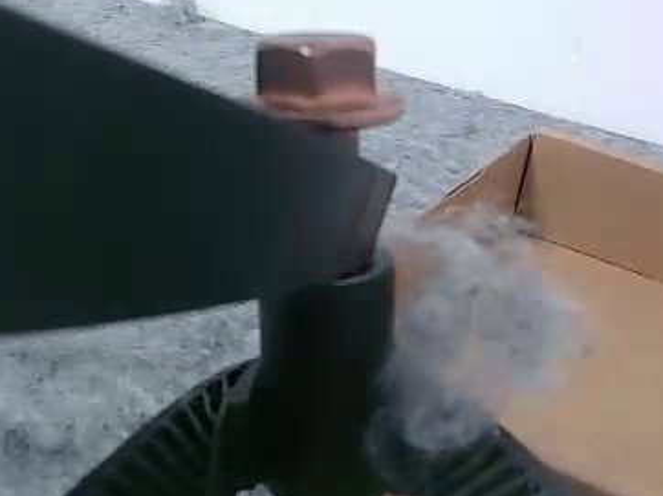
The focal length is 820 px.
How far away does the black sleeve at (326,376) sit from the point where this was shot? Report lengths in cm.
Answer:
Depth: 10.4 centimeters.
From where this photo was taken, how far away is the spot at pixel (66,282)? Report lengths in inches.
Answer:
Approximately 2.5 inches.
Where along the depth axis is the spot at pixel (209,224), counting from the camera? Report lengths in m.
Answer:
Around 0.075 meters.
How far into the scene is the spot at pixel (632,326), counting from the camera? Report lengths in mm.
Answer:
The depth is 259 millimeters.
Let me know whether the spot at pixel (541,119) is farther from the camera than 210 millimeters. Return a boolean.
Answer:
True
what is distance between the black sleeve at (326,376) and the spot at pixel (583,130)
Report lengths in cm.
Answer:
Best guess: 35.2 centimeters.
